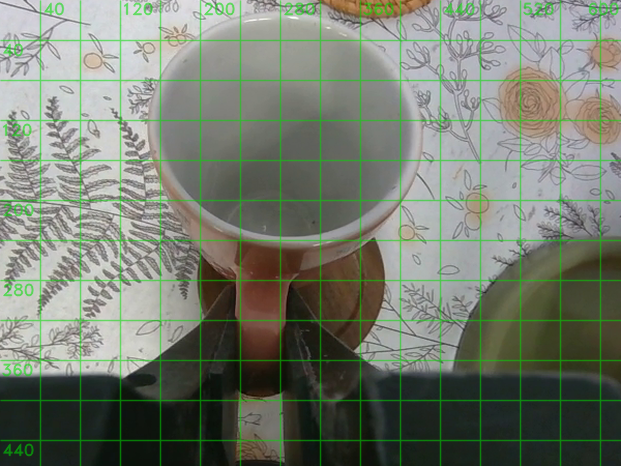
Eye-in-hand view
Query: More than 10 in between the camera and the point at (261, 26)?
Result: Nope
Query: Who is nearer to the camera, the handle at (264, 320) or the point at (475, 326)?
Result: handle at (264, 320)
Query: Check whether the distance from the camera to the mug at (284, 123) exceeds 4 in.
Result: Yep
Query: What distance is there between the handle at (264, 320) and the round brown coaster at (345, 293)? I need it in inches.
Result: 4.3
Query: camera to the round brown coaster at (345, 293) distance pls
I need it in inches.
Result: 8.6
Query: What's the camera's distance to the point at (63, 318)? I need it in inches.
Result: 7.7
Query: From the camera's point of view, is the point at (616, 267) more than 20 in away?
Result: Nope
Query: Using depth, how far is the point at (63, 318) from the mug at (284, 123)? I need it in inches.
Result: 5.5
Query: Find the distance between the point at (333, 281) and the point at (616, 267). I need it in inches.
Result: 5.9
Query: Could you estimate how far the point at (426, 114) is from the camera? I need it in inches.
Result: 9.6
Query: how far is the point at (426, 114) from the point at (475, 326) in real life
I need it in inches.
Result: 4.4
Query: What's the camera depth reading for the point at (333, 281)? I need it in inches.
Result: 8.6
